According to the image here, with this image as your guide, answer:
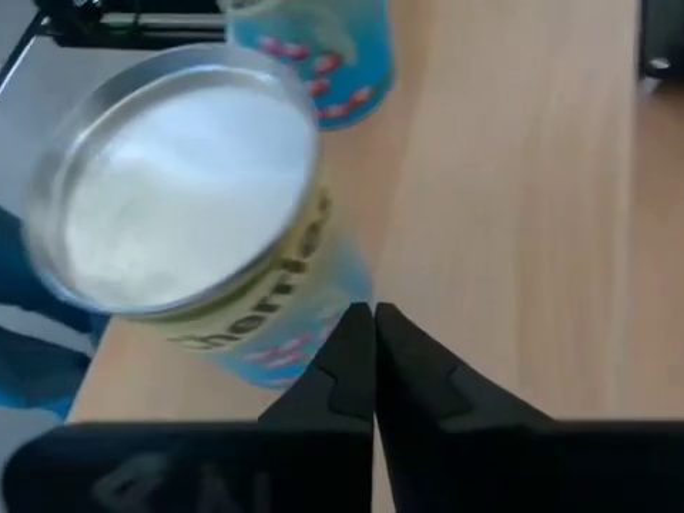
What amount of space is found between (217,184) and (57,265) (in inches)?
1.59

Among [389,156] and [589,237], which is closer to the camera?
[589,237]

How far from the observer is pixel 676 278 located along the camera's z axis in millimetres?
302

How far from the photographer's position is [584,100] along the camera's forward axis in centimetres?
19.4

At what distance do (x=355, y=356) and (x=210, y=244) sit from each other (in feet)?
0.141

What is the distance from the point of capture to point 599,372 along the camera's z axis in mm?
153

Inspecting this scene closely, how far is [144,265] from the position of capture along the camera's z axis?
0.100 m

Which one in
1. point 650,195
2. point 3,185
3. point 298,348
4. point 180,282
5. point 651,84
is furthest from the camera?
point 3,185

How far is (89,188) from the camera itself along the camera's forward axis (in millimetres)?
109

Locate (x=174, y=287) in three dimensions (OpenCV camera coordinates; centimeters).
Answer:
(-3.6, 0.7, 9.8)

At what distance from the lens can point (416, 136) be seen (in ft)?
0.666

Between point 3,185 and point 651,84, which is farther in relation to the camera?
point 3,185

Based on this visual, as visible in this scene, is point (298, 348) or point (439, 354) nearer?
point (439, 354)

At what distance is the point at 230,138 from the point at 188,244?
0.089 ft

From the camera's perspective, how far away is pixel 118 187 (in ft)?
0.354

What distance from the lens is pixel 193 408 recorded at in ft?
0.569

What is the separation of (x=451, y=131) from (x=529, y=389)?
109mm

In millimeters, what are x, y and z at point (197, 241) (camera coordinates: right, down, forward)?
(-32, -3, 101)

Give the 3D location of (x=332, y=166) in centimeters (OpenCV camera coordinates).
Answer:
(-0.4, -4.0, 20.5)

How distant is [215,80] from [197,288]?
0.053 m

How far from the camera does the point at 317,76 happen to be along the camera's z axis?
19.1 centimetres

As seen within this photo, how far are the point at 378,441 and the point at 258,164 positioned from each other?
10.2 centimetres

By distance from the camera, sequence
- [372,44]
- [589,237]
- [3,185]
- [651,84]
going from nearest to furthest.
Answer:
1. [589,237]
2. [372,44]
3. [651,84]
4. [3,185]
